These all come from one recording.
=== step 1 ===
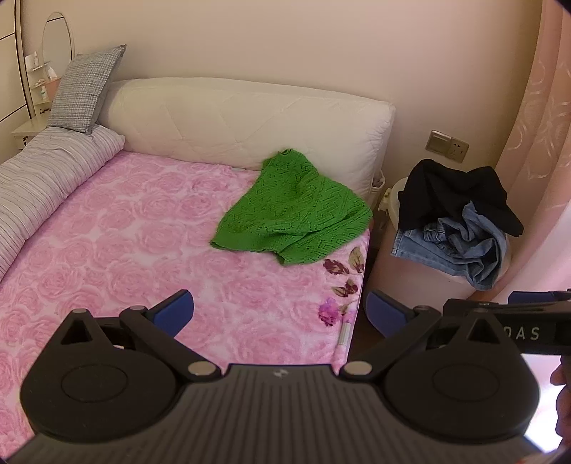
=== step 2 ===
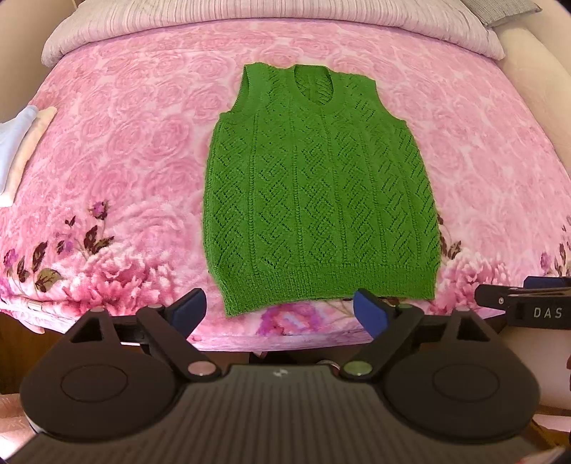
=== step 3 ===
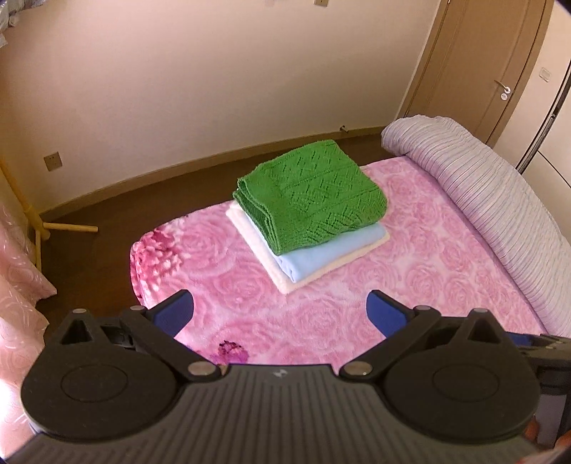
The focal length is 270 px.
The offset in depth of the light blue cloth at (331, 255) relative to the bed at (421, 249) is -16.9 centimetres.
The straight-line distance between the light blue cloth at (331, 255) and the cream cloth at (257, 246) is 15.3 centimetres.
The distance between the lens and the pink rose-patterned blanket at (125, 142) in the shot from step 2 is 48.3 centimetres.
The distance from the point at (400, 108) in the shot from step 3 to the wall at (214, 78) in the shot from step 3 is 184.5 centimetres.
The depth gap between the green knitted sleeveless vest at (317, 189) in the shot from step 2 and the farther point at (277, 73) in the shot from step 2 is 11.2 centimetres.
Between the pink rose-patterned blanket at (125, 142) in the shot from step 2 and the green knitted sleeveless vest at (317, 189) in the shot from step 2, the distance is 42.4 centimetres.
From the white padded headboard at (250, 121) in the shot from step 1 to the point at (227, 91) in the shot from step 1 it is 13.8 centimetres.
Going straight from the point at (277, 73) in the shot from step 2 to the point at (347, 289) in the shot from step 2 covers 49.0 centimetres.
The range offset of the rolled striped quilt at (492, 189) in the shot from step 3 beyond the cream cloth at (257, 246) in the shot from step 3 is 21.8 centimetres.
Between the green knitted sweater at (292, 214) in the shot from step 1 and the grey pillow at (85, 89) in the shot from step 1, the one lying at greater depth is the grey pillow.
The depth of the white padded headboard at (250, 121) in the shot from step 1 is 75.8 centimetres.
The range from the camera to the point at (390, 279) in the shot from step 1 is 79.6 centimetres.
